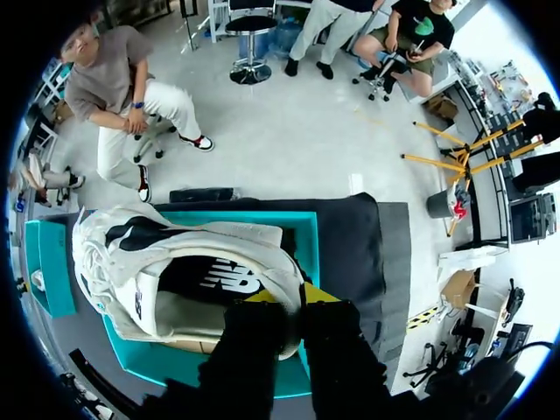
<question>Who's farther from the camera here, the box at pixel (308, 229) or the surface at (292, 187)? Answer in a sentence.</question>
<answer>For the box at pixel (308, 229) versus the surface at (292, 187), the deeper object is the surface at (292, 187).</answer>
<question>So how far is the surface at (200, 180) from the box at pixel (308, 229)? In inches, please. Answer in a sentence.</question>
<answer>As the crow flies, the surface at (200, 180) to the box at pixel (308, 229) is 42.4 inches.</answer>
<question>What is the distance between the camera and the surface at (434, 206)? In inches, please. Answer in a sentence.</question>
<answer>Along the camera's viewing axis, the surface at (434, 206) is 50.8 inches out.</answer>
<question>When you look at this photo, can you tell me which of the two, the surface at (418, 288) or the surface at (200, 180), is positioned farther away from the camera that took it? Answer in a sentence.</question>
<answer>Looking at the surface at (418, 288) and the surface at (200, 180), the one further back is the surface at (418, 288).</answer>
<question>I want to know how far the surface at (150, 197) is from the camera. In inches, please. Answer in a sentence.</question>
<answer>The camera sees the surface at (150, 197) at a depth of 39.1 inches.</answer>
